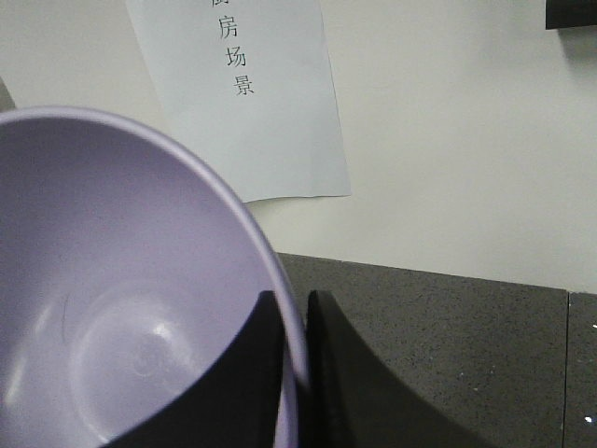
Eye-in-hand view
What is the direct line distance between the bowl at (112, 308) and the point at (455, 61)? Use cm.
Roughly 39.4 centimeters.

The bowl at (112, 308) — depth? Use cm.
Roughly 15.9 centimeters.

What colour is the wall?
White

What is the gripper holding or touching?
The rim of a pale purple bowl, it seems

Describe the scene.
A large, pale purple round object with a smooth inside fills the lower left, close to the camera. Behind it is a dark speckled surface against a white wall. A sheet of paper with Chinese characters hangs on the wall.

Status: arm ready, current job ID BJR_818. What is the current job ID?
BJR_818

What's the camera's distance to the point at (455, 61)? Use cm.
Roughly 44.3 centimeters.

